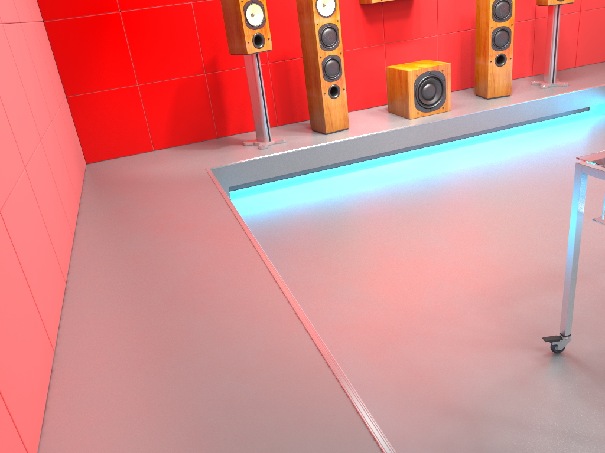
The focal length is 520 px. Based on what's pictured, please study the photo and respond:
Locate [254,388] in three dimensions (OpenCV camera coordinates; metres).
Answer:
(-0.13, 0.44, 1.43)

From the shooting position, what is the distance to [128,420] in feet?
4.53

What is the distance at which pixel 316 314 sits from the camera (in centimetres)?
217

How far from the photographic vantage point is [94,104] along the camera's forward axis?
3.77 meters

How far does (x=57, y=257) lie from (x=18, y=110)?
60cm

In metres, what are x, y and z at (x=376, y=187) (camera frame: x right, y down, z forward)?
(0.49, -0.25, 3.43)

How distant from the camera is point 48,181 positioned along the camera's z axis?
2302 mm

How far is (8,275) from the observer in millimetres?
1433

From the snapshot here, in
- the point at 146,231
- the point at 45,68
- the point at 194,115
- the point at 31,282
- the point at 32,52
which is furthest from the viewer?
the point at 194,115

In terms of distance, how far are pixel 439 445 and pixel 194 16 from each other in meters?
3.35

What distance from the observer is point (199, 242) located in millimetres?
2368

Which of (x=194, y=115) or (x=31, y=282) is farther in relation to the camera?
(x=194, y=115)

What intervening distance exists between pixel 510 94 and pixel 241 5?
7.52 ft

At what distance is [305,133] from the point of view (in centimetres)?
395

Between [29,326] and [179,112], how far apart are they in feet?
8.99

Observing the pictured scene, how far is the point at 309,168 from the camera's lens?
3.63m

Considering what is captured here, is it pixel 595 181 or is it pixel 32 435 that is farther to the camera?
pixel 595 181

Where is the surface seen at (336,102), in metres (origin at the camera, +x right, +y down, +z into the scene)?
(0.25, -0.90, 3.78)

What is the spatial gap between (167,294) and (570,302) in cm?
140

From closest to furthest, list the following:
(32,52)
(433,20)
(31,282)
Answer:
(31,282) < (32,52) < (433,20)

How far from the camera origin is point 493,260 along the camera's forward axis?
2.40 metres

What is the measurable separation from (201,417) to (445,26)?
4.06m

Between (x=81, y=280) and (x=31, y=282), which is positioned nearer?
(x=31, y=282)
